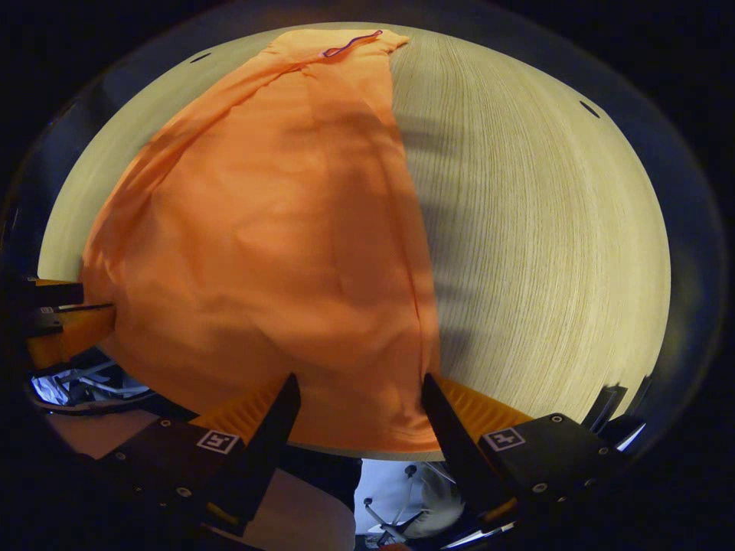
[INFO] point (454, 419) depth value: 88 mm
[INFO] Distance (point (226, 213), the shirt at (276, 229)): 40 mm
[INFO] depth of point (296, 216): 135 mm
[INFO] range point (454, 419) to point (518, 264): 116 mm
